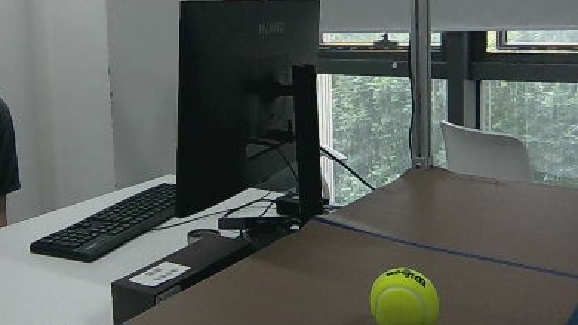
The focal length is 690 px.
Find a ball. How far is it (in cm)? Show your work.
Location: (403, 297)
Opposite edges: (369, 301), (437, 301)
Size in pixels = 437 − 369 = 68 px
Physical size ≈ 6.7 cm
Depth = focal length × physical size / size in pixels = 690 × 6.7 / 68 = 68.0 cm
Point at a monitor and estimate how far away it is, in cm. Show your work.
Location: (249, 125)
Opposite edges: (249, 0), (249, 186)
Size in pixels = 186 − 0 = 186 px
Physical size ≈ 31.3 cm
Depth = focal length × physical size / size in pixels = 690 × 31.3 / 186 = 116.1 cm
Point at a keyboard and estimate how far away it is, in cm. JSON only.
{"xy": [85, 241], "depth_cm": 123.8}
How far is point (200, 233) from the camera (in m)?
1.20
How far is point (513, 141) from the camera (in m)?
1.91
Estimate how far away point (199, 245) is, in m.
1.06
